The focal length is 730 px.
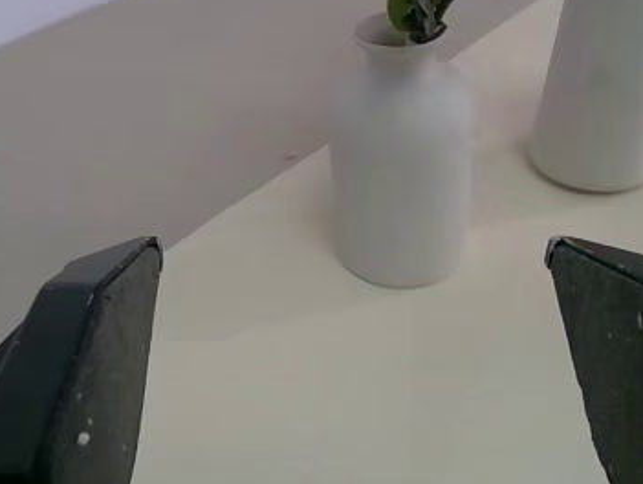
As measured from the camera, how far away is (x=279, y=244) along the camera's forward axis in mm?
435

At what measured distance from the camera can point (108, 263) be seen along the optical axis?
85 millimetres

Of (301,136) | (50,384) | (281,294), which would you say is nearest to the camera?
(50,384)

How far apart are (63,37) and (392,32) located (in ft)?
1.524

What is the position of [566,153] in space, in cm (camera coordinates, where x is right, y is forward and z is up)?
(14.7, 43.9, 5.4)

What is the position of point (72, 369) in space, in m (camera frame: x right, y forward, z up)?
(-0.023, 0.066, -0.012)

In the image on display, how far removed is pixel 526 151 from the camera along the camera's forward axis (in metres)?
0.488

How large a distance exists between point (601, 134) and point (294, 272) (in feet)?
0.638

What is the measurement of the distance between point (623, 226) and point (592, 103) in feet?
0.241

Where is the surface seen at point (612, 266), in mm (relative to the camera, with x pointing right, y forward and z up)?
(35, 89, -3)

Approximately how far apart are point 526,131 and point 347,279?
0.615 ft

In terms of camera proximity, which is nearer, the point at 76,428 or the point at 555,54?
the point at 76,428

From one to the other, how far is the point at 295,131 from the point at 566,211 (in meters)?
0.198

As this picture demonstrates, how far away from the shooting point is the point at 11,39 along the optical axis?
701 mm

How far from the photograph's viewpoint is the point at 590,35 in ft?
1.298

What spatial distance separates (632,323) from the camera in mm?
83

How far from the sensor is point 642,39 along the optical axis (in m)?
0.390

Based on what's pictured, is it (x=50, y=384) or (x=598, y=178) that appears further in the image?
(x=598, y=178)

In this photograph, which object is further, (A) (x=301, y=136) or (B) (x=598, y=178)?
(A) (x=301, y=136)

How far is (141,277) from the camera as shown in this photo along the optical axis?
9.3cm

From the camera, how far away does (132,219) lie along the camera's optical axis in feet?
1.529

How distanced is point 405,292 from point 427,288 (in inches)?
0.47

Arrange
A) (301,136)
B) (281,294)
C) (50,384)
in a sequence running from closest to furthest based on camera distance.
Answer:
1. (50,384)
2. (281,294)
3. (301,136)
